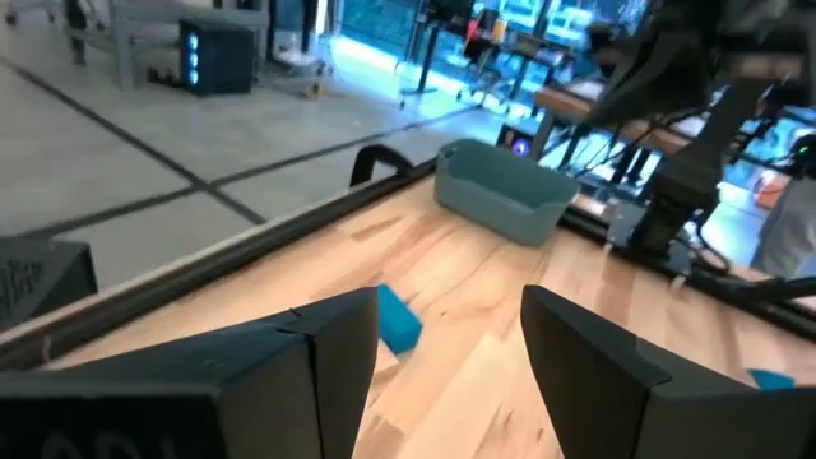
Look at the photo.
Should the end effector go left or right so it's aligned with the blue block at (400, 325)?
left

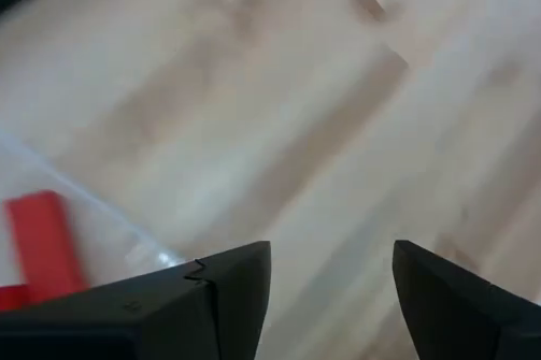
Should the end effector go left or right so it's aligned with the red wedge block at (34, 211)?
left

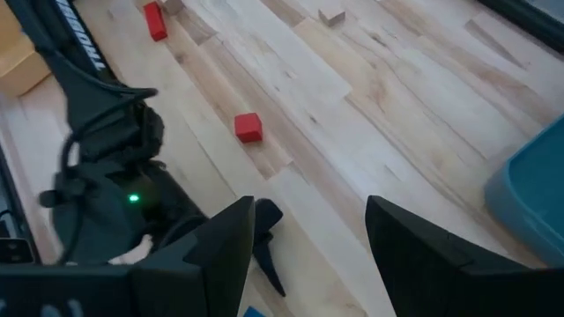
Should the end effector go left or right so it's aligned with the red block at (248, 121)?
left

